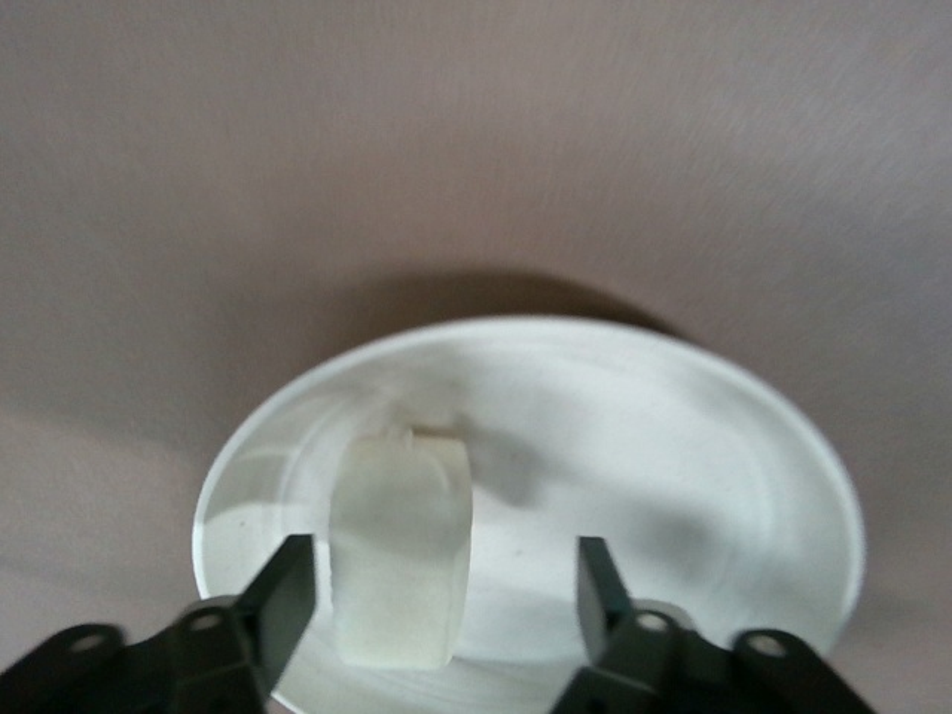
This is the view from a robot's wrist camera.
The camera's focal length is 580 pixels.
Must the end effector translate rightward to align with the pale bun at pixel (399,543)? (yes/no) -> No
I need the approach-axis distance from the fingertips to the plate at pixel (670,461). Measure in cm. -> About 1.2 cm
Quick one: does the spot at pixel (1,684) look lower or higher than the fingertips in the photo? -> Lower
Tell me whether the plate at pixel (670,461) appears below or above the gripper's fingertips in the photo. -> Above
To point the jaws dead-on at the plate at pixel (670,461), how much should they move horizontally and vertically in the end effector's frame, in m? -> Right: 0.067 m; up: 0.032 m
